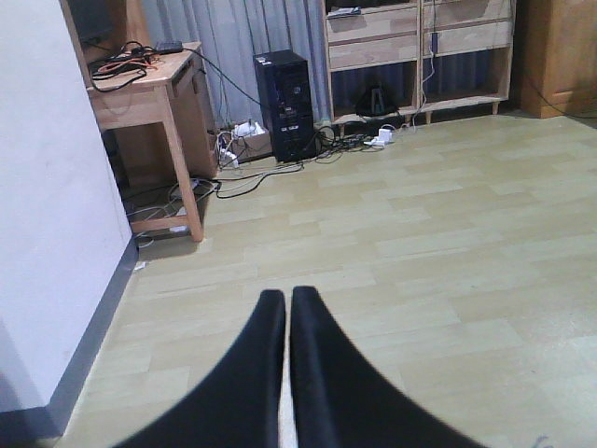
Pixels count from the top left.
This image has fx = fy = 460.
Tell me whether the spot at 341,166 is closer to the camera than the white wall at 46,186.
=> no
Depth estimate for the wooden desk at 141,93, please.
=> 1.79 metres
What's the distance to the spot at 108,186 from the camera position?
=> 1.79 metres
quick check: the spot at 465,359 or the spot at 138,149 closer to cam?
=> the spot at 465,359
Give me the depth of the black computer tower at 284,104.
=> 2.68 metres
